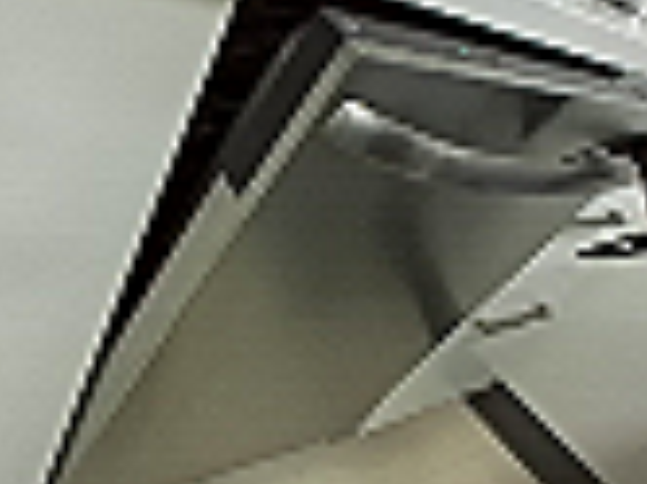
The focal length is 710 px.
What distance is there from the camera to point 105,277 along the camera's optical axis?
0.468 meters

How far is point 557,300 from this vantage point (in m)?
1.179

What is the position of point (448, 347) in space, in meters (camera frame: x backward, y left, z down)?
(-0.954, -0.166, 0.141)

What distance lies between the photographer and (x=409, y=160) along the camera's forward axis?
18.45 inches

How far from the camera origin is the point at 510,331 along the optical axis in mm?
1122

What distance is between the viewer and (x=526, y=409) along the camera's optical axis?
1.534 metres

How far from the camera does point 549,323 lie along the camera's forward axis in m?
1.458

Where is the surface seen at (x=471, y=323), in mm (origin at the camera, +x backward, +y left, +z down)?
(-944, -195, 109)

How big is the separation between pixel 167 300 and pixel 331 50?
0.219 meters

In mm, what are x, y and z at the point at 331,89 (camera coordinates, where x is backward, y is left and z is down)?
(-417, -4, -89)

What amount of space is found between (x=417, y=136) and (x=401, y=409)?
2.200 feet

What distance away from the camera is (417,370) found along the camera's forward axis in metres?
0.941

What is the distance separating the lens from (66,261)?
0.443 metres

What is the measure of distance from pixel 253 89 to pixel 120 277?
155 millimetres

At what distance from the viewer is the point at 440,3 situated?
0.434 metres
